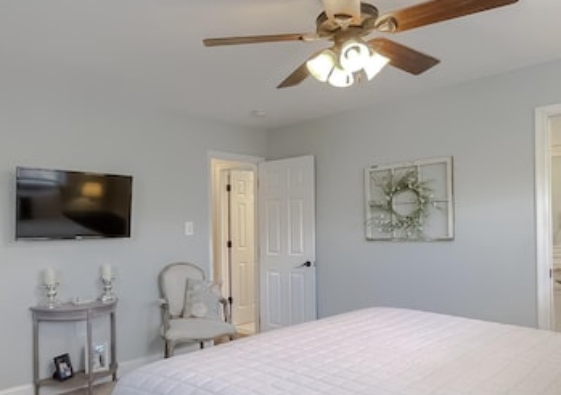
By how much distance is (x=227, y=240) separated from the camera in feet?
20.4

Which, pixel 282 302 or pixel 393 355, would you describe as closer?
pixel 393 355

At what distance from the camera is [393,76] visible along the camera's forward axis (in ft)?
12.4

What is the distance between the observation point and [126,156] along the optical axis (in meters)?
3.97

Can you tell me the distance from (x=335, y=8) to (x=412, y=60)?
0.60 meters

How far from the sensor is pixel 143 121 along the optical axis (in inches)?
163

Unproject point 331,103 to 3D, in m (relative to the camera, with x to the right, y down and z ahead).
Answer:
(0.43, -0.81, 4.42)

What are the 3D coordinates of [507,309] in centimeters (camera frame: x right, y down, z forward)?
(168, 86, 365)

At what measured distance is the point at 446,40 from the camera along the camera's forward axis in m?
3.13

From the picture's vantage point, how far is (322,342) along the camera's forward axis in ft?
6.67

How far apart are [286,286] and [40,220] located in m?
2.57

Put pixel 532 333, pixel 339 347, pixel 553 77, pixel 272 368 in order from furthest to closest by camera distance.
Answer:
pixel 553 77 > pixel 532 333 > pixel 339 347 > pixel 272 368

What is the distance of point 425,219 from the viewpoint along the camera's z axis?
4.11 metres

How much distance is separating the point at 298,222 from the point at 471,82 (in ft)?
6.37

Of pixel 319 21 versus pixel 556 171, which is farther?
pixel 556 171

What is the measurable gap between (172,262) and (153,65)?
1809mm

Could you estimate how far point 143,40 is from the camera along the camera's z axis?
2.85 meters

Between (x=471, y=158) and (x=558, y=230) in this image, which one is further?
(x=558, y=230)

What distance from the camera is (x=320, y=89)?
13.1 ft

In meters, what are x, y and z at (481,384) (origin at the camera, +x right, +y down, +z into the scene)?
(0.65, 0.61, 1.54)

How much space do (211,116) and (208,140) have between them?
232mm

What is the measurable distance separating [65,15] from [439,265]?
3.25 metres

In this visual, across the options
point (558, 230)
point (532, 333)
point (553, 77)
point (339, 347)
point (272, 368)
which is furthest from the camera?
point (558, 230)
